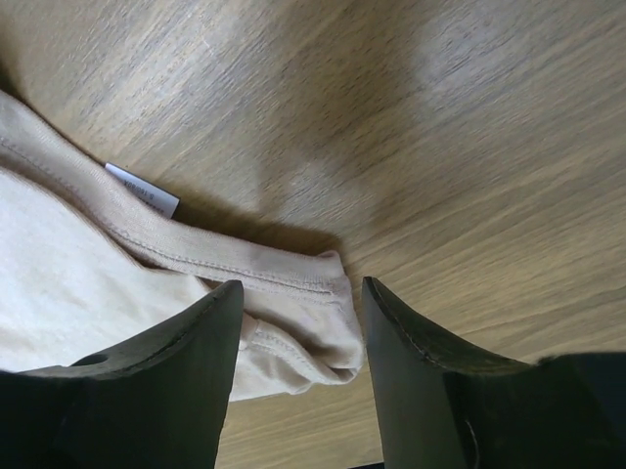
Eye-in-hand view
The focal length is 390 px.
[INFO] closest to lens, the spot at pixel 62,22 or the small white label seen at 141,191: the spot at pixel 62,22
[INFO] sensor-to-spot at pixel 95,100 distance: 5.2 inches
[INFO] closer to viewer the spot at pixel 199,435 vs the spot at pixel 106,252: the spot at pixel 199,435
